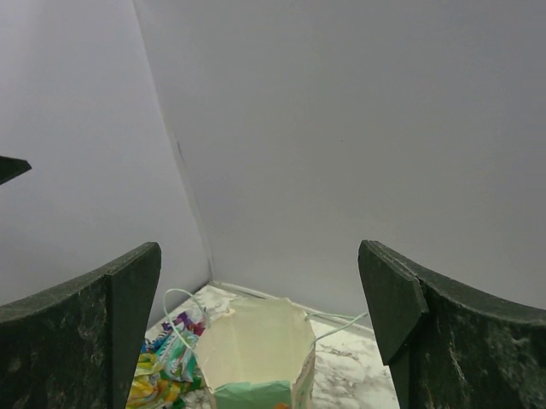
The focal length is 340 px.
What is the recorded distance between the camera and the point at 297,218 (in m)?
0.883

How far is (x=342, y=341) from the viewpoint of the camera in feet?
2.769

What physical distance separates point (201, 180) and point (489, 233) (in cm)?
76.8

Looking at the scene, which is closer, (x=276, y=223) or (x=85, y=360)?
(x=85, y=360)

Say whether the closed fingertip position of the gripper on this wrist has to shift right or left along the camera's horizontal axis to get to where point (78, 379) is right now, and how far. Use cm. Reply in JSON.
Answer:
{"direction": "left", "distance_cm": 4.3}

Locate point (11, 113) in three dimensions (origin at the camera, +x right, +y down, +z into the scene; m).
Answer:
(-0.553, -0.194, 0.697)

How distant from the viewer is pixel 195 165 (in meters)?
1.034

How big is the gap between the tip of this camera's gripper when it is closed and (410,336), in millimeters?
73

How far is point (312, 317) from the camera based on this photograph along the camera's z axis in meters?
0.946

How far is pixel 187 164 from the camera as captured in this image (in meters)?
1.057

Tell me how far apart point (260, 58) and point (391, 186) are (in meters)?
0.407

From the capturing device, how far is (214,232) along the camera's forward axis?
1111 millimetres

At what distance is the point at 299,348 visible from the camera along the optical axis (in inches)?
24.37

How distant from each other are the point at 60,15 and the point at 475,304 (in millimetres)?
982

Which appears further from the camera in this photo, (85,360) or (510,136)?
(510,136)

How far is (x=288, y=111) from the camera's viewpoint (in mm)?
770

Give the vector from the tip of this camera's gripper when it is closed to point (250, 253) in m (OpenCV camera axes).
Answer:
(-0.068, 0.130, 0.898)

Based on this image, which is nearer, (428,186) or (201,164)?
(428,186)

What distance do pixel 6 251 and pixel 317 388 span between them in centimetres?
73.0

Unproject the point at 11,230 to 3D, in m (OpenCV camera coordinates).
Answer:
(-0.564, 0.052, 0.711)

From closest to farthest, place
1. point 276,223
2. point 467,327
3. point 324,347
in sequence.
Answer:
1. point 467,327
2. point 324,347
3. point 276,223

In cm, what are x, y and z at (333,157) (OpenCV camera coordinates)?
(13.1, -10.9, 75.0)

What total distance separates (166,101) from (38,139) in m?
0.365

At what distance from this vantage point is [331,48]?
65.8 cm

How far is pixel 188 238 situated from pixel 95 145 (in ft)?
1.346

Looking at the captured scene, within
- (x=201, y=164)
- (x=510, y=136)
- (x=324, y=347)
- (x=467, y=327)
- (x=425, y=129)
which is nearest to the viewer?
(x=467, y=327)

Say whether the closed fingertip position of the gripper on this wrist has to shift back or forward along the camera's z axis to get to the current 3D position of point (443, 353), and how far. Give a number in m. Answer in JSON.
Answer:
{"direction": "back", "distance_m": 0.070}
